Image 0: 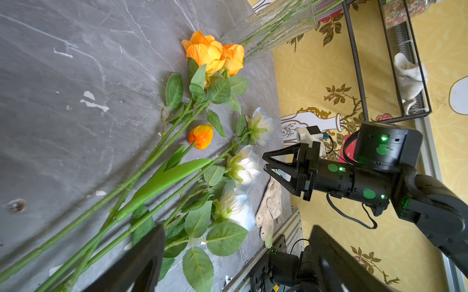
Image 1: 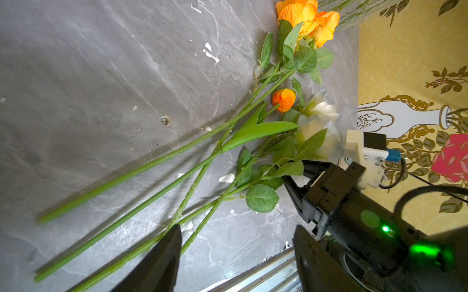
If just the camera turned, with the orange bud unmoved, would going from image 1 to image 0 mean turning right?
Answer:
yes
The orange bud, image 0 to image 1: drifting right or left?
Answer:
right
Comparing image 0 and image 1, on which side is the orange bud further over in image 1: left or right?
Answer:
right
